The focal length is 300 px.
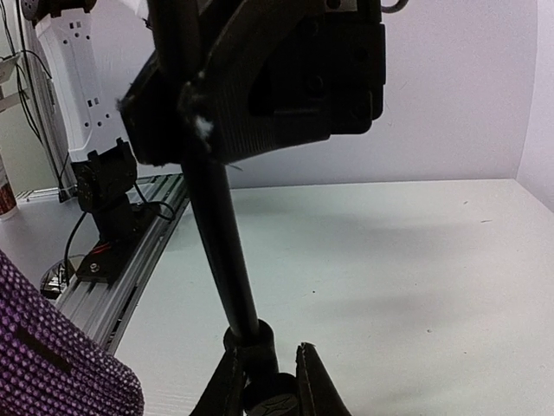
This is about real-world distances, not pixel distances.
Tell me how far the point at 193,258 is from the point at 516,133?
703 millimetres

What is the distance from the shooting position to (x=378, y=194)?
51.4 cm

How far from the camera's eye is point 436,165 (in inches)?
21.58

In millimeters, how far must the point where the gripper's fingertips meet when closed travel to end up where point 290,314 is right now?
225

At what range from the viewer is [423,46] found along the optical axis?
0.431 m

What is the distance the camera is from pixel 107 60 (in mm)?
462

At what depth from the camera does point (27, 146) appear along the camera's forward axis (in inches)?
22.04

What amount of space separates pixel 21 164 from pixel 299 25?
2.732 ft

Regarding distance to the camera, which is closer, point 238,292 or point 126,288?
point 238,292

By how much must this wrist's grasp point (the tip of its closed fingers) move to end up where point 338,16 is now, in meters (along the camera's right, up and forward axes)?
(0.028, 0.130, 0.009)

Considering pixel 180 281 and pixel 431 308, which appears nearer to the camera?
pixel 431 308

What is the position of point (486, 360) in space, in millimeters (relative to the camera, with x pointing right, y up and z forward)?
(214, -150, 214)

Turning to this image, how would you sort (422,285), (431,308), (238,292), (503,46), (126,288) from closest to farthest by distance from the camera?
(238,292) → (431,308) → (422,285) → (126,288) → (503,46)

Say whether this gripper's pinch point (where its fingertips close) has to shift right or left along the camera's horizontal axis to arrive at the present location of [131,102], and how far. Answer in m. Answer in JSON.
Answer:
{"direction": "left", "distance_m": 0.026}

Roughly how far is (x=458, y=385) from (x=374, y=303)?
0.131m

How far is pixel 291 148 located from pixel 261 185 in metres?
0.095

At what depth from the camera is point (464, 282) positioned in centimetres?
30.8

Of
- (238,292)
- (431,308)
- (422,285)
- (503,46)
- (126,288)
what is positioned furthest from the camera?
(503,46)

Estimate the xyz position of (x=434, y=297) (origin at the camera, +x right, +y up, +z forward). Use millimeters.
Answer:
(189, -103, 298)

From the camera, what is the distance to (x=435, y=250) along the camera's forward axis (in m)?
0.367

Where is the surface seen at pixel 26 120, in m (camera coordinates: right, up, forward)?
(-0.582, 0.208, 0.522)

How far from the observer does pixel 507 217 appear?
406 mm

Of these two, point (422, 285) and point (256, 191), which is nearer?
point (422, 285)

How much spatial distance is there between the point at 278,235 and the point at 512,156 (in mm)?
571

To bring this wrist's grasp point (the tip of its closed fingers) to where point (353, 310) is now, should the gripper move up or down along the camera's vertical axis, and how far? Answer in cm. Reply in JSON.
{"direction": "down", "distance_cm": 5.8}

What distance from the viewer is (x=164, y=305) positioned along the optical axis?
1.083 feet

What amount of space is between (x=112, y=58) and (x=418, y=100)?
0.580 m
